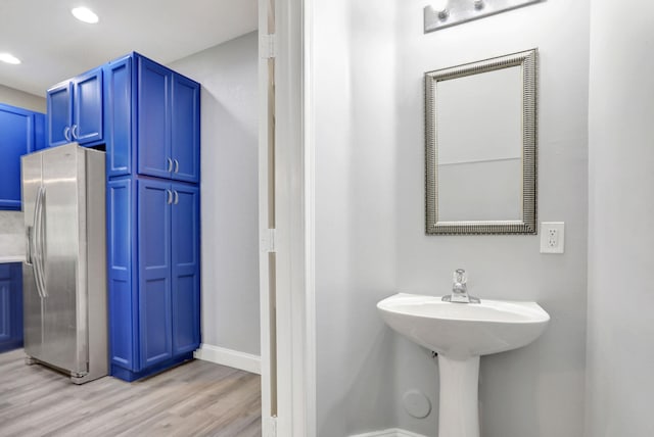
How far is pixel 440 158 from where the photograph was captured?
1.62m

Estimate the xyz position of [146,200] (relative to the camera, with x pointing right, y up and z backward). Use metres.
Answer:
(-1.35, 0.13, -2.49)

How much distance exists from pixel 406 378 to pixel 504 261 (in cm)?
74

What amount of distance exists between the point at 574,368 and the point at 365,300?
0.89 m

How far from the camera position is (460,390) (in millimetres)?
1352

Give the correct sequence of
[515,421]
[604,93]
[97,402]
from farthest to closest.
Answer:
[97,402] → [515,421] → [604,93]

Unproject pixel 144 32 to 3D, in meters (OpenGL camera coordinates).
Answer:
(-1.42, 1.45, -2.59)

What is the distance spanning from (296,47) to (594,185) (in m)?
1.29

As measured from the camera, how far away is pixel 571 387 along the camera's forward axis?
53.4 inches

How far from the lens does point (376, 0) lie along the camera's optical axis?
1.67m

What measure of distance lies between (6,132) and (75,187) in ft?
5.31

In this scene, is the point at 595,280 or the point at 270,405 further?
the point at 270,405

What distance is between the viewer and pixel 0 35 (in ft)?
8.54

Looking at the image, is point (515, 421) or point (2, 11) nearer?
point (515, 421)

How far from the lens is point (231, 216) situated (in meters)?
2.75

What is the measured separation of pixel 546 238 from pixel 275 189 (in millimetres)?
1171

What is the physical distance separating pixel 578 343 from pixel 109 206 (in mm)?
2986

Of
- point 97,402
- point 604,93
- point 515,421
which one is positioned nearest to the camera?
point 604,93

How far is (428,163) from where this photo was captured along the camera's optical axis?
5.39 feet

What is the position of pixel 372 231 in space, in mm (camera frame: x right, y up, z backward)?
(226, -63, -1655)

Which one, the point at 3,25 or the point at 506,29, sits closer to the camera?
the point at 506,29

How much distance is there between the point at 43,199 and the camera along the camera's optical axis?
2.59 meters

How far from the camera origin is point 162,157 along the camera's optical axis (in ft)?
8.59
